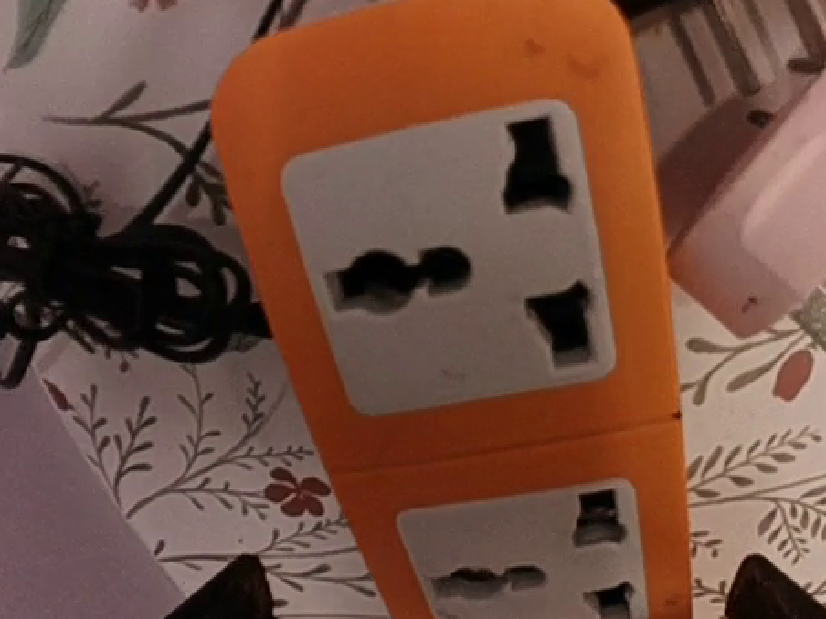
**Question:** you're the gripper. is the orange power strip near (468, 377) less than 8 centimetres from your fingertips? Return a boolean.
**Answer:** True

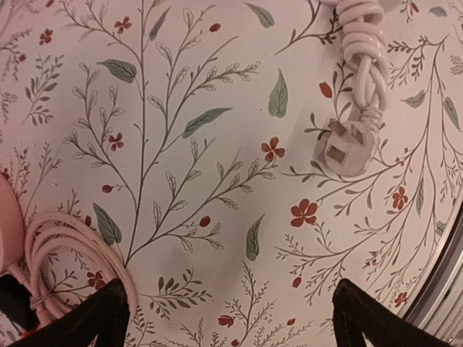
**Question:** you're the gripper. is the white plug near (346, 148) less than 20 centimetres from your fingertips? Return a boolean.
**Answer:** True

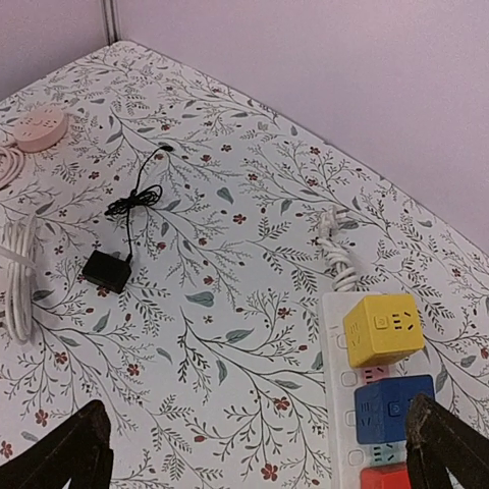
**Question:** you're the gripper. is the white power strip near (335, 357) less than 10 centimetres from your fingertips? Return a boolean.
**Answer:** False

